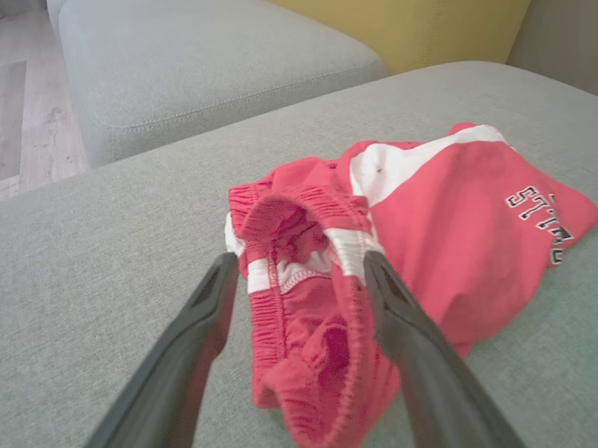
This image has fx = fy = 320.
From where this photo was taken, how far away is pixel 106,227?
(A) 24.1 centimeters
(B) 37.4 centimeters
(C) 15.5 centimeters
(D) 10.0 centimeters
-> (A)
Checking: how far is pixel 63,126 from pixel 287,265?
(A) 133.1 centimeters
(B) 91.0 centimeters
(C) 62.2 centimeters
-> (A)
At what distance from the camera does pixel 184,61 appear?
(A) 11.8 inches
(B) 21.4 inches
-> (B)
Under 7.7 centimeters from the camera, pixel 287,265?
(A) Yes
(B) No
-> (B)
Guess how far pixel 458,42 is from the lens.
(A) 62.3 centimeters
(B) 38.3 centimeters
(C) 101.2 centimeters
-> (A)
